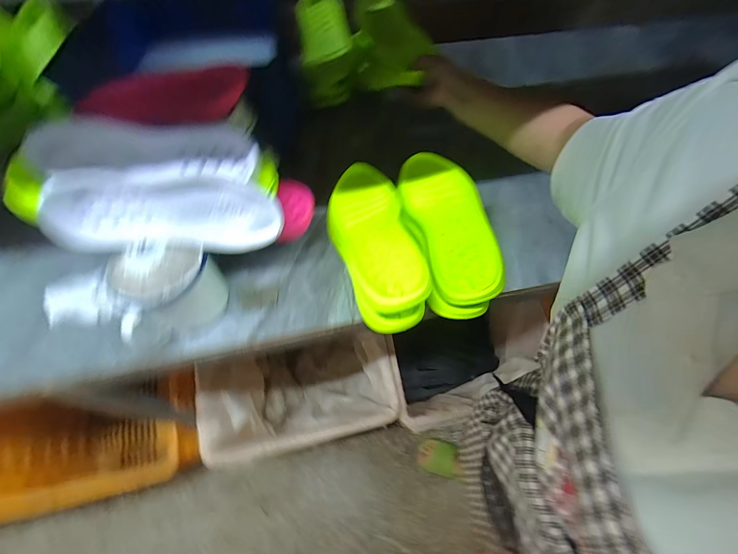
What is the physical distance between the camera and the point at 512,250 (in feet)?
1.685

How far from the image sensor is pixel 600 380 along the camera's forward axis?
0.212 m

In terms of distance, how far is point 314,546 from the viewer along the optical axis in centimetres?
103.7

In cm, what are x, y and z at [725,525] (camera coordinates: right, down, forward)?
(15.7, 11.0, 14.0)

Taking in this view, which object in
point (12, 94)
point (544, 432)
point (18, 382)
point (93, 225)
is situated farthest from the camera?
point (12, 94)

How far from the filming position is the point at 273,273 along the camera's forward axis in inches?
19.35

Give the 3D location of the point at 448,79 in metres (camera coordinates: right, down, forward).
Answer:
(0.131, -0.323, 0.521)

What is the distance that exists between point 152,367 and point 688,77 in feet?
4.308

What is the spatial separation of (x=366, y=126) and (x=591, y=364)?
58.5cm

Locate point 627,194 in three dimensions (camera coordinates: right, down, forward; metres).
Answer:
(0.201, -0.064, 0.247)

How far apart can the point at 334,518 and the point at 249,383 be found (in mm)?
567

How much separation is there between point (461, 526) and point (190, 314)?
1156mm

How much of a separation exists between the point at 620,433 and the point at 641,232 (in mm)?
134

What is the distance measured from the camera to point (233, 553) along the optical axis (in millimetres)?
1029

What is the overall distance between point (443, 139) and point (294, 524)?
4.078 ft

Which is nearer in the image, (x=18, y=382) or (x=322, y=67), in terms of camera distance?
(x=18, y=382)

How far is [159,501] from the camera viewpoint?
1105mm

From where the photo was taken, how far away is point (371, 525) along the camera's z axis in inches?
41.99

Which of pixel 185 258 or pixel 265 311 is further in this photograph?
pixel 265 311

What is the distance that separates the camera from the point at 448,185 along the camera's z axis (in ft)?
1.669

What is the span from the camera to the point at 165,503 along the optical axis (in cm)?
110.2

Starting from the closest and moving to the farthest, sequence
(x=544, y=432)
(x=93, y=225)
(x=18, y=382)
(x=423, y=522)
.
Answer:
(x=544, y=432) < (x=93, y=225) < (x=18, y=382) < (x=423, y=522)

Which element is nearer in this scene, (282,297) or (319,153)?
(282,297)
